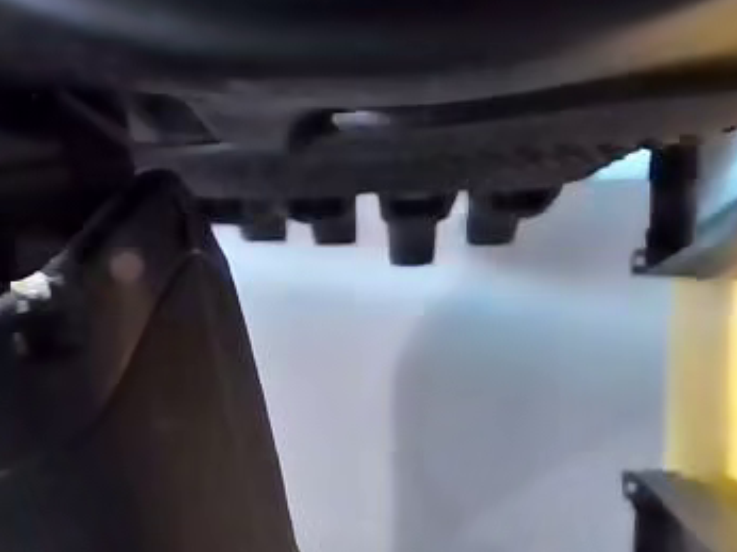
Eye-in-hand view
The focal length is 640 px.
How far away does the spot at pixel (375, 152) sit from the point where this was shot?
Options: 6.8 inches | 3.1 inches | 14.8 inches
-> 3.1 inches
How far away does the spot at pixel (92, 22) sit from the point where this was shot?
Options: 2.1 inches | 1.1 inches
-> 2.1 inches
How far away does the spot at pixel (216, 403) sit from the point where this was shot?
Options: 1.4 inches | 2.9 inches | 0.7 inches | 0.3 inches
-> 2.9 inches
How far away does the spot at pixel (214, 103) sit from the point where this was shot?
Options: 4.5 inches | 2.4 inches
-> 2.4 inches
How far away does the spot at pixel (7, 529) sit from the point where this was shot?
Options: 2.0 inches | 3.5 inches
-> 2.0 inches
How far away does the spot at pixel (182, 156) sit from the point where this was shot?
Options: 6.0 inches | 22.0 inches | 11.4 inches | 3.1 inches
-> 3.1 inches
